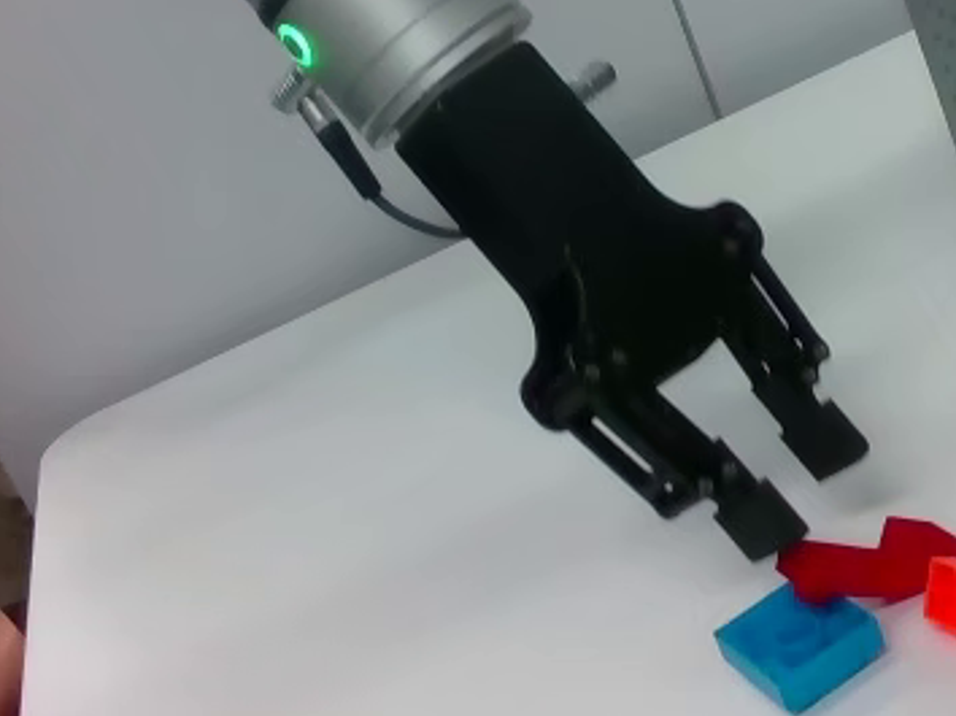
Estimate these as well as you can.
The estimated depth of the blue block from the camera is 16.9 in.
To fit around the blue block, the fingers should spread 1.4 in.
